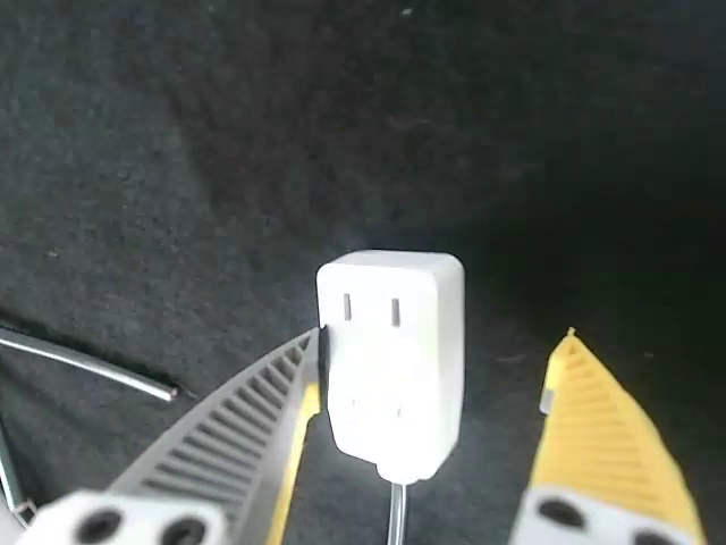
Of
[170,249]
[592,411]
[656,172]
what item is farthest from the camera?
[170,249]

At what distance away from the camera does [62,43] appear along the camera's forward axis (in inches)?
5.60

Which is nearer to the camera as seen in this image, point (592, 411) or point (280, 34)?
point (592, 411)

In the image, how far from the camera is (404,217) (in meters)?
0.132

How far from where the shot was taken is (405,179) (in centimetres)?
12.9

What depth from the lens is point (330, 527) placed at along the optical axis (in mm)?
157

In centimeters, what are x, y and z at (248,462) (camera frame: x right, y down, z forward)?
(-1.7, 3.3, 8.7)

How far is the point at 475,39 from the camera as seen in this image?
0.119 metres

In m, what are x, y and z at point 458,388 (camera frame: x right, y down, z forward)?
(0.027, 0.031, 0.130)

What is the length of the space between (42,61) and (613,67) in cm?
14.8

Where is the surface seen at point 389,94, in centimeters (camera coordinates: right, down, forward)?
(1.0, -4.2, 12.6)

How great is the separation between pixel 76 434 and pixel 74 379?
0.020 m

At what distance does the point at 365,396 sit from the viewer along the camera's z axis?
11.8 cm

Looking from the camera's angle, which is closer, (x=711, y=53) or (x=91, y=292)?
(x=711, y=53)

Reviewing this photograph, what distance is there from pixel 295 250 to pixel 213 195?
2.7 centimetres

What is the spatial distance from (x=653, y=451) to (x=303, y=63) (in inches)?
4.36

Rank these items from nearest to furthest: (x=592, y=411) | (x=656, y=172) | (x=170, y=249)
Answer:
(x=592, y=411)
(x=656, y=172)
(x=170, y=249)

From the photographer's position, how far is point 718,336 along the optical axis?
12.1 centimetres

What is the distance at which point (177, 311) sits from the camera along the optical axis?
153mm

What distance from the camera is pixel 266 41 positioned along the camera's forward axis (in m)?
0.130

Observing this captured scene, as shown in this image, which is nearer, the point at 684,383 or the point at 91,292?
the point at 684,383

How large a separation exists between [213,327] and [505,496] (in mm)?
94

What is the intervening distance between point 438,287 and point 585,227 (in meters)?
0.043
